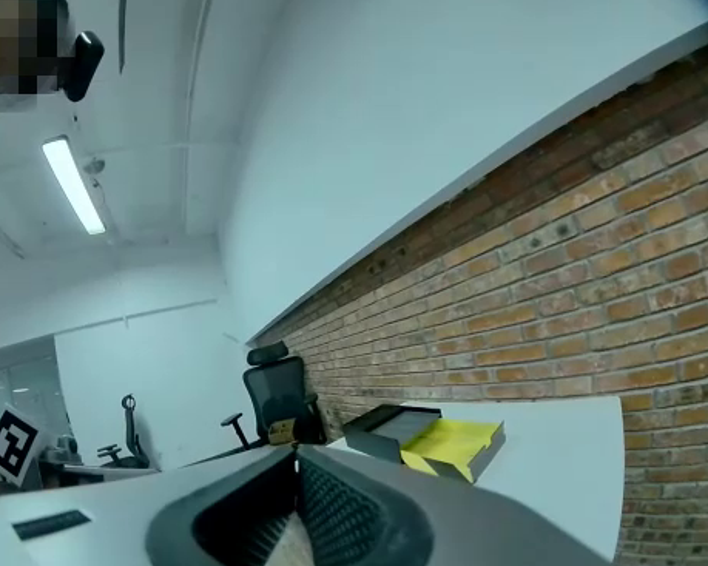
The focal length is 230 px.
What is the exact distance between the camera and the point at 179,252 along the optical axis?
264.7 cm

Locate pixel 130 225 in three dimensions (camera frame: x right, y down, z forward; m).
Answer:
(-2.658, -0.850, 2.069)

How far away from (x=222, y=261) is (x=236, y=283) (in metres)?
0.711

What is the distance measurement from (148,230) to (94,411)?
2361mm

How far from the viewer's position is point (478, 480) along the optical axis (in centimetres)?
36.1

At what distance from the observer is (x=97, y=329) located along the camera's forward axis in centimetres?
168.3

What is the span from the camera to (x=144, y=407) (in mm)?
1683

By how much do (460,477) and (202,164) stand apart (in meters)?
2.767

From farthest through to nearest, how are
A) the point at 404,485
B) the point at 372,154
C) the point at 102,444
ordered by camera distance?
the point at 102,444 > the point at 372,154 > the point at 404,485

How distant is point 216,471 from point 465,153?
77.4 centimetres

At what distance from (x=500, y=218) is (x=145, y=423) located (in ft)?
11.004

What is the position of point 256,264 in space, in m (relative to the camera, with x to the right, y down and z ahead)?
(-0.817, -0.177, 1.880)

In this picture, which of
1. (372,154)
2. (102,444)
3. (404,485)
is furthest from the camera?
(102,444)

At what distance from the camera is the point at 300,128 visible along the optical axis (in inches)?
44.67

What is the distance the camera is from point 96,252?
1.961 m

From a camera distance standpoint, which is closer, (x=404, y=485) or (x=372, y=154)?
(x=404, y=485)

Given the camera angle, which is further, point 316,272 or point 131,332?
point 131,332

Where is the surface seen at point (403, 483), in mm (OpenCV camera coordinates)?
(20, 65, 62)

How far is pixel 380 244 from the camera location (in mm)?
955

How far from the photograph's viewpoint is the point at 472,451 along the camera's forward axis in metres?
0.461

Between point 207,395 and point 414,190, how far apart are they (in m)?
2.851

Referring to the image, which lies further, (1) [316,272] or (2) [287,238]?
(2) [287,238]

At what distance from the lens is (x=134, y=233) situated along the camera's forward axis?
7.300 ft
